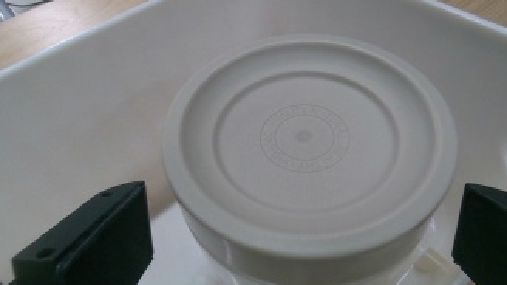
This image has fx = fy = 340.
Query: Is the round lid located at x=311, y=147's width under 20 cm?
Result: yes
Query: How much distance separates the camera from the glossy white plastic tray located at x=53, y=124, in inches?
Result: 5.0 in
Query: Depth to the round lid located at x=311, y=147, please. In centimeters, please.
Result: 9.3 cm
